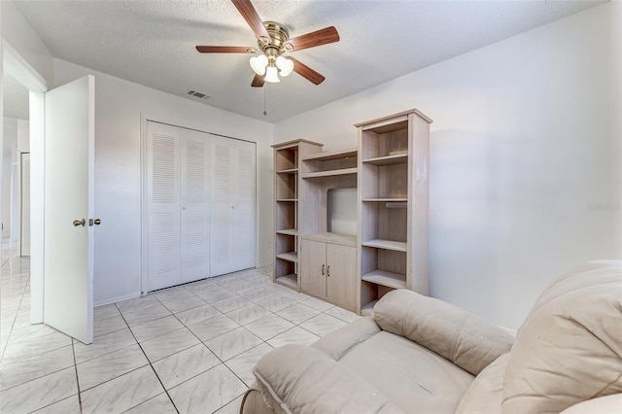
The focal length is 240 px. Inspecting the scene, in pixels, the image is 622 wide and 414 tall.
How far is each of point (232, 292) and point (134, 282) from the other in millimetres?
1154

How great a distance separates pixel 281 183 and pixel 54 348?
278 cm

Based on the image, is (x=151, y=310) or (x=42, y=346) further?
(x=151, y=310)

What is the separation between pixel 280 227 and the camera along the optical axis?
144 inches

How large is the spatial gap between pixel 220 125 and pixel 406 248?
10.3 feet

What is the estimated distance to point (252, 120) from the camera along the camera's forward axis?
408 centimetres

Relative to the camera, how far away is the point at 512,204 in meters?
2.09

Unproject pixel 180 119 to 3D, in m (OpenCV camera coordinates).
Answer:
(-1.78, -1.20, 3.29)

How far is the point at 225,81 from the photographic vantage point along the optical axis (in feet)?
9.26

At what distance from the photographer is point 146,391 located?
4.91ft

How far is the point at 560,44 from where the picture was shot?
6.21 ft

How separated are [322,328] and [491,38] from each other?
9.81ft

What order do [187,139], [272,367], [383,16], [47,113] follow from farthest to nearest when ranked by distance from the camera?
[187,139] → [47,113] → [383,16] → [272,367]

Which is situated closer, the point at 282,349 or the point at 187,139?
the point at 282,349

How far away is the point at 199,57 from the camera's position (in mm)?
2393

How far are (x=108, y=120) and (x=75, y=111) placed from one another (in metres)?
0.80

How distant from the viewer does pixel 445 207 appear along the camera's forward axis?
244cm

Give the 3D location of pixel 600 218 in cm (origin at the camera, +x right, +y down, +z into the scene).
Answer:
(211, 8, 176)

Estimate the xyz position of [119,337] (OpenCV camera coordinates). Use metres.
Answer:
(-1.64, 1.12, 2.06)

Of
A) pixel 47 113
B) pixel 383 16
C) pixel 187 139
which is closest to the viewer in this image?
pixel 383 16

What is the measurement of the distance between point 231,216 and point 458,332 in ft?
11.2

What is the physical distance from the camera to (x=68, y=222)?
2.06 m

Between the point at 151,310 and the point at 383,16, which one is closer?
the point at 383,16
